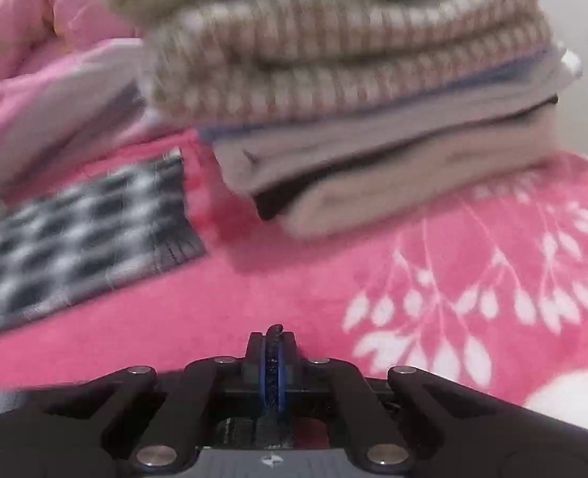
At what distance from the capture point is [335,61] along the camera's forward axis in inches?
7.33

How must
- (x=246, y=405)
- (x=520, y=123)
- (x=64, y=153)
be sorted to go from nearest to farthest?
1. (x=246, y=405)
2. (x=520, y=123)
3. (x=64, y=153)

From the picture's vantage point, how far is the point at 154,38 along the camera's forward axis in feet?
0.53

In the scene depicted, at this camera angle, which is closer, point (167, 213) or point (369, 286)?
point (369, 286)

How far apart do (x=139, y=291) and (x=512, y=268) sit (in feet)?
0.66

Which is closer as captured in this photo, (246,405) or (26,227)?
(246,405)

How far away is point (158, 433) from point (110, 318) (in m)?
0.16

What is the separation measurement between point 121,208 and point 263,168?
0.18 meters

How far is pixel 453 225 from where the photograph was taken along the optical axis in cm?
20.8

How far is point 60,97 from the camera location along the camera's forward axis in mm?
394

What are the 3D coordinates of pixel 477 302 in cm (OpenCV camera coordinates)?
(8.0, 2.7, 15.8)

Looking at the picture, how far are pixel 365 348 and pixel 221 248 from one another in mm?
119

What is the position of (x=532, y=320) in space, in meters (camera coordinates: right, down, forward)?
(0.101, 0.034, 0.142)

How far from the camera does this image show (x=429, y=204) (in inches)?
9.02

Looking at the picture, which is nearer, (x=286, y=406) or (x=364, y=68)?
(x=286, y=406)

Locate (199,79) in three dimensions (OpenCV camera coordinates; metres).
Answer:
(-0.043, -0.075, 0.170)

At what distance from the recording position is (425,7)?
6.91 inches

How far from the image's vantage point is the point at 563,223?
7.50 inches

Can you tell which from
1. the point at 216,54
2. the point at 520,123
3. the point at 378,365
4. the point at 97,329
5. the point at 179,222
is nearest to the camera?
the point at 378,365

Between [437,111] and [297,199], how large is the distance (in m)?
0.10

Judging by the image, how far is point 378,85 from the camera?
192mm

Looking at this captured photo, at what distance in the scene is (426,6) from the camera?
176mm

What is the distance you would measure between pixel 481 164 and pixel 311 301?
14.8 cm
